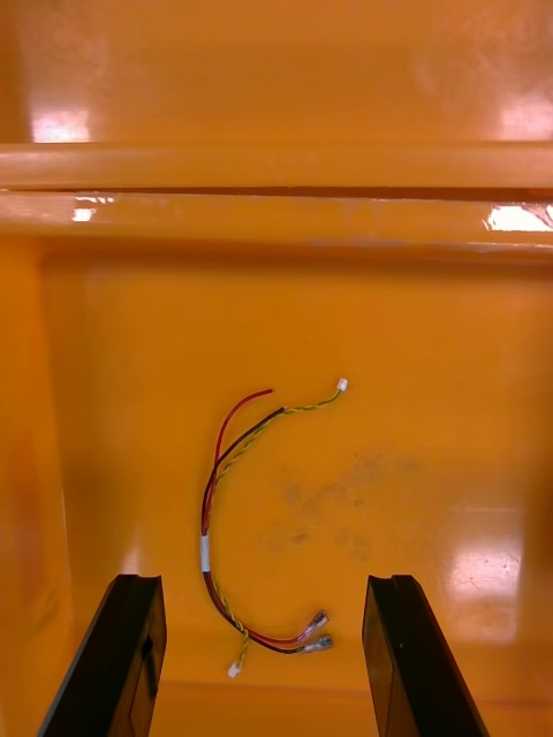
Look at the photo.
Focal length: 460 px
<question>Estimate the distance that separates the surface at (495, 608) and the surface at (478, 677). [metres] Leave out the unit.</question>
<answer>0.051</answer>
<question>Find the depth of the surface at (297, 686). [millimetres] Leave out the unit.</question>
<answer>284</answer>
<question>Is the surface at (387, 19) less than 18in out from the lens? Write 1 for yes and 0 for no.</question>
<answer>1</answer>
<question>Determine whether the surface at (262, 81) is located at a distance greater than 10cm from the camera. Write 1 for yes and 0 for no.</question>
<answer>1</answer>
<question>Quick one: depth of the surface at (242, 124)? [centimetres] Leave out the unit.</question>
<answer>21.1</answer>
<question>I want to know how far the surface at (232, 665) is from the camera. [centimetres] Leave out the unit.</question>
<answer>28.2</answer>
